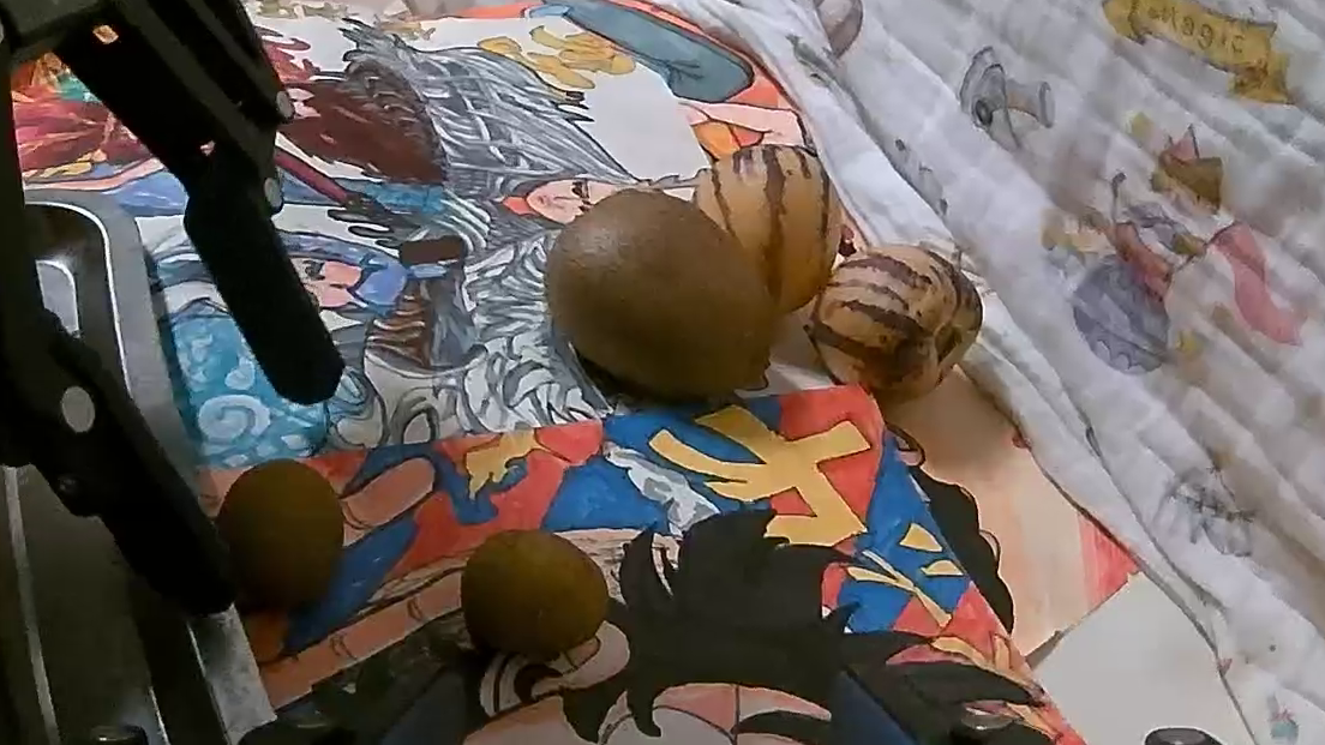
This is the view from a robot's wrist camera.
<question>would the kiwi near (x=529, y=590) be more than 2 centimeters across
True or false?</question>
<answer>true</answer>
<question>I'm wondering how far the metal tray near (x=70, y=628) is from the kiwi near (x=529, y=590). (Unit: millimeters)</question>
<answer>about 97 millimeters</answer>
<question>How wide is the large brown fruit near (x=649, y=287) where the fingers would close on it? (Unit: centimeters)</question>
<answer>about 6.7 centimeters</answer>
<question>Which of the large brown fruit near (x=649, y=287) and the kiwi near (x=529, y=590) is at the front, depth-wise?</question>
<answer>the kiwi</answer>
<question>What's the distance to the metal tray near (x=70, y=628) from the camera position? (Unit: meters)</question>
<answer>about 0.153 meters</answer>
